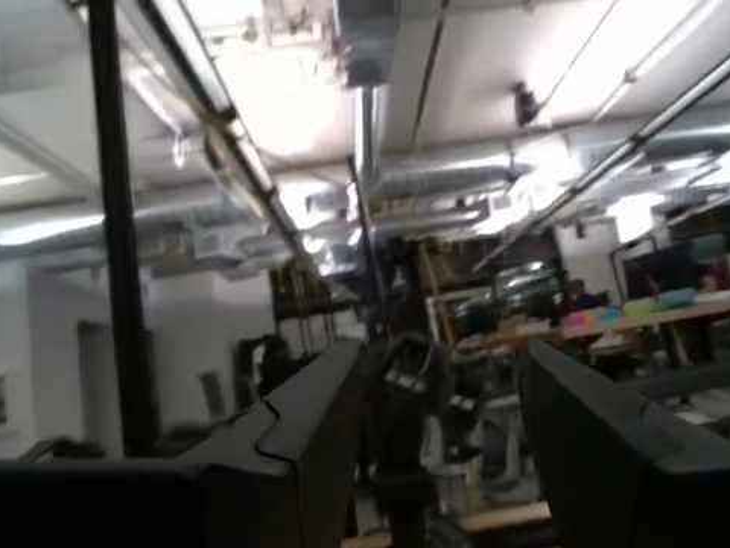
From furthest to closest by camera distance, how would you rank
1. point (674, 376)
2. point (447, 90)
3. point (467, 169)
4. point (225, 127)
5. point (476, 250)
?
point (476, 250) → point (467, 169) → point (447, 90) → point (225, 127) → point (674, 376)

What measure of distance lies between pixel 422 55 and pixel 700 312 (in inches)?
82.37

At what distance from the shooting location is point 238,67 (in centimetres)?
285.2

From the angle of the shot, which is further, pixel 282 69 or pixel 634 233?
pixel 634 233

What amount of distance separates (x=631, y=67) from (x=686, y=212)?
2.112 metres

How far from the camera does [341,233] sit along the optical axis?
5025 mm

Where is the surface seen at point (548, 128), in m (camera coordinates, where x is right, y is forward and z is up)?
(1.589, 4.199, 1.259)

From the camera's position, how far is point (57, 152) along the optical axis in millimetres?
3452

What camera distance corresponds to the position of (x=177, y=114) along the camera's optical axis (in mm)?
3302

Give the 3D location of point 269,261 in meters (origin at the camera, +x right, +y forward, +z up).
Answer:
(-0.942, 4.952, 0.129)

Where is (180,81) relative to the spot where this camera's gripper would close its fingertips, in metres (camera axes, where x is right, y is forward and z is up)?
(-0.820, 2.065, 0.858)

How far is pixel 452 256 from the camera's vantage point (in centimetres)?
509.5

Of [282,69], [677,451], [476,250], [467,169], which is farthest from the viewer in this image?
[476,250]

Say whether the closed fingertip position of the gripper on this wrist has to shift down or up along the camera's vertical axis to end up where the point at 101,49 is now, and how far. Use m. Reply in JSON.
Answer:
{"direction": "up", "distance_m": 0.349}

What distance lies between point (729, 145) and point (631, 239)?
1.172m

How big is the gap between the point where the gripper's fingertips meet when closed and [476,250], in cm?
510.5

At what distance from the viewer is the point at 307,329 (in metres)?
4.843

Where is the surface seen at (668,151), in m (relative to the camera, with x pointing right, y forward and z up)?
(2.603, 4.095, 1.051)

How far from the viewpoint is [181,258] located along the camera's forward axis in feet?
15.552

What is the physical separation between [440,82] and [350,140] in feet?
2.866

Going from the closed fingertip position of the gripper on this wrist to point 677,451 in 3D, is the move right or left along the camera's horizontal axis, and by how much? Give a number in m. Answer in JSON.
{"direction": "right", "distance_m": 0.022}

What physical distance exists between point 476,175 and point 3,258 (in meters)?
4.213

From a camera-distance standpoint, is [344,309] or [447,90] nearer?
[447,90]

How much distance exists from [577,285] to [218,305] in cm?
349.9

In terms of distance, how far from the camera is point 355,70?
268.5 cm

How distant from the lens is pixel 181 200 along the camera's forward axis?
418.5 cm

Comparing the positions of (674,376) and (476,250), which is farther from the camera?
(476,250)
